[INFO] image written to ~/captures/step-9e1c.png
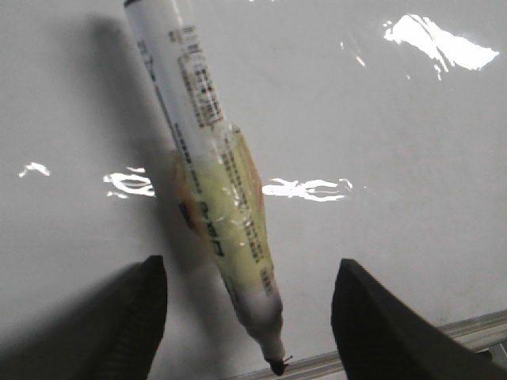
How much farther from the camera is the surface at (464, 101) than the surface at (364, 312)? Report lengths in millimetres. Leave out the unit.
118
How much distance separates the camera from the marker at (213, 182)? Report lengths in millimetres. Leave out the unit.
106
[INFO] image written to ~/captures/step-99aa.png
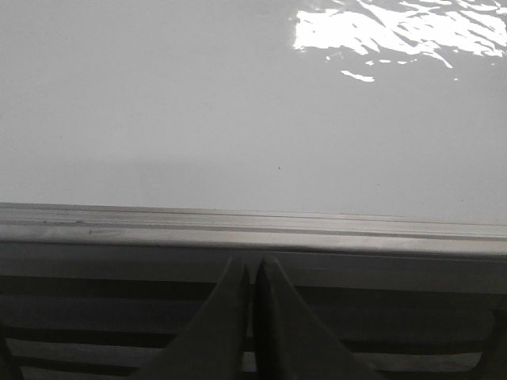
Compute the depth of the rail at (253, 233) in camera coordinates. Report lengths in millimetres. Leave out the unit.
192
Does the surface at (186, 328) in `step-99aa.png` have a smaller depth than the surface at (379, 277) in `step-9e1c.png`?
Yep
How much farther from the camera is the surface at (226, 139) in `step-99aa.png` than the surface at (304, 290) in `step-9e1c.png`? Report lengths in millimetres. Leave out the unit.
43
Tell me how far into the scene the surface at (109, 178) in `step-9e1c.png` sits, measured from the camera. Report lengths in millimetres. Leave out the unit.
114
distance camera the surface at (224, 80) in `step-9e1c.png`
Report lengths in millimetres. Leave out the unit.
131
